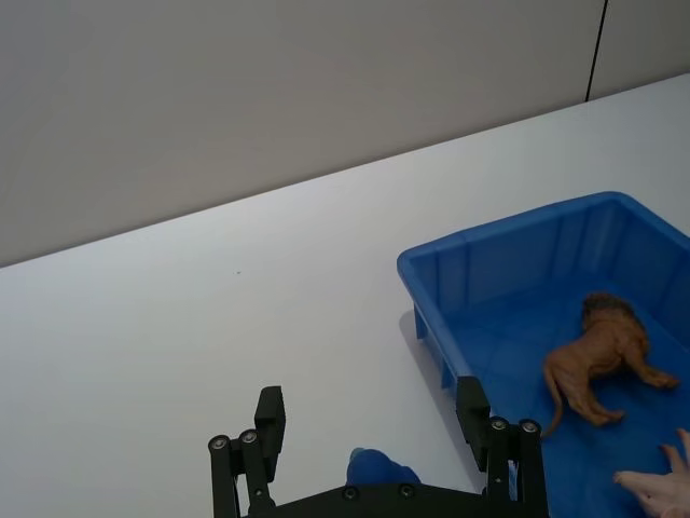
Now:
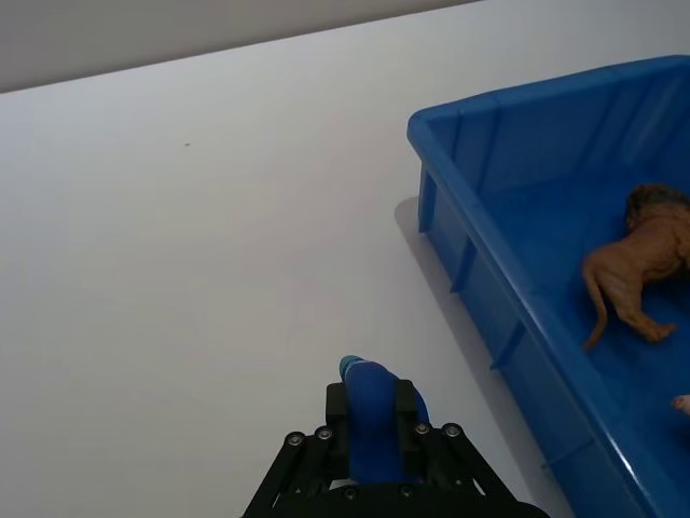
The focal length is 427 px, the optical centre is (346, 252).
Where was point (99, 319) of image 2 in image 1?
[172, 418]
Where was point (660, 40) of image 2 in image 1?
[622, 159]
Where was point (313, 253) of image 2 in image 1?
[334, 359]
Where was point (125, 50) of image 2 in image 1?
[191, 197]
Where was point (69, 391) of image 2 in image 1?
[150, 475]
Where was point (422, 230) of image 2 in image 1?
[419, 337]
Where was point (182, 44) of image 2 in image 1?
[233, 189]
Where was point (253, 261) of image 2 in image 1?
[288, 367]
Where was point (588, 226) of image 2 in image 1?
[556, 327]
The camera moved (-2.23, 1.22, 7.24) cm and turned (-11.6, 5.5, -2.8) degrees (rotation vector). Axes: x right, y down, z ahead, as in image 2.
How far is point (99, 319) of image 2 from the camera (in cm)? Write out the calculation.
Same point in image 1: (172, 418)
Lens distortion: small
Corrected for the turn = (172, 418) rotated by (11.6, -5.5, 2.8) degrees = (127, 320)
Shift in x = 127 - 99 = 28 px
Pixels from centre = 127 - 346 = -219 px
Depth = (focal length * move right - pixels from centre * move ahead) / shift = (427 * (-2.23) - (-219) * 7.24) / 28 = (-952.21 - (-1585.56)) / 28 = 633.35 / 28 = 22.6 cm
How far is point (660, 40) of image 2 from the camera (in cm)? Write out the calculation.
Same point in image 1: (622, 159)
Lens distortion: small
Corrected for the turn = (622, 159) rotated by (11.6, -5.5, 2.8) degrees = (588, 84)
Shift in x = 588 - 660 = -72 px
Pixels from centre = 588 - 346 = 242 px
Depth = (focal length * move right - pixels from centre * move ahead) / shift = (427 * (-2.23) - 242 * 7.24) / (-72) = (-952.21 - 1752.08) / (-72) = -2704.29 / (-72) = 37.6 cm
